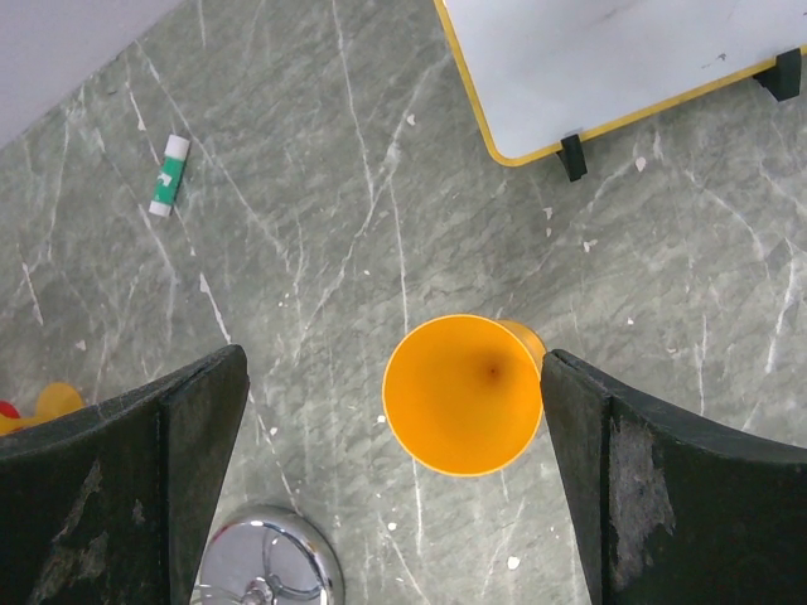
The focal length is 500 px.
Is the whiteboard at (552,69) less than 390 millimetres away from the gripper tips or not? True or false? True
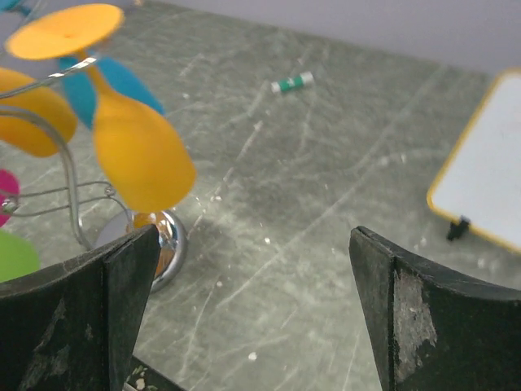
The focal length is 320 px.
Is the whiteboard at (476,186) less than 800 millimetres away from the gripper tips or not? True or false? True
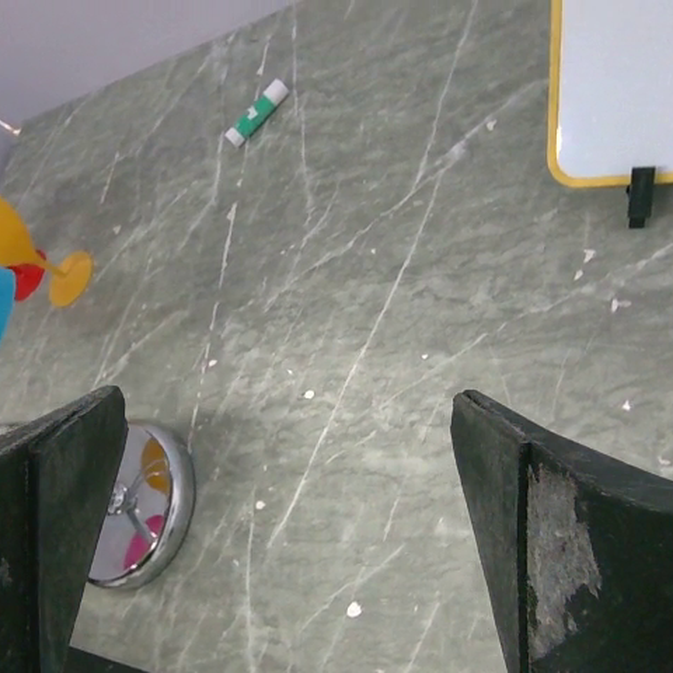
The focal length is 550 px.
Is the whiteboard at (649,73) less than 800 millimetres away from the gripper tips or not? True or false? True
